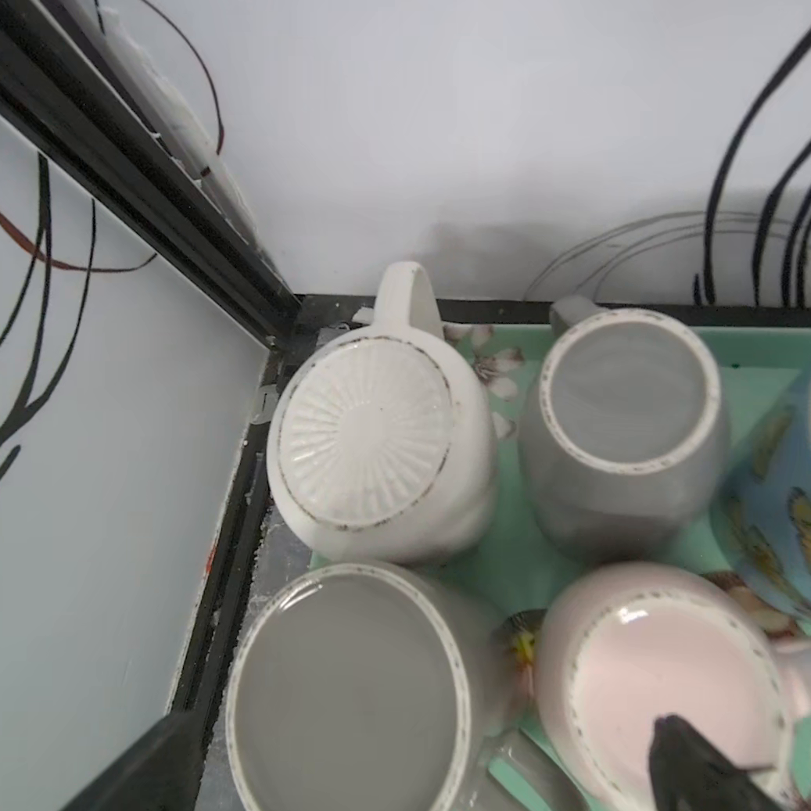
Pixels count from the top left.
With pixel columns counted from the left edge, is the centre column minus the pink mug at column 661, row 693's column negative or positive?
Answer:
negative
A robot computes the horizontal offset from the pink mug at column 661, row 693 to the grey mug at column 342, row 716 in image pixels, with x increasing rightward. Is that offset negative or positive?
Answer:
negative
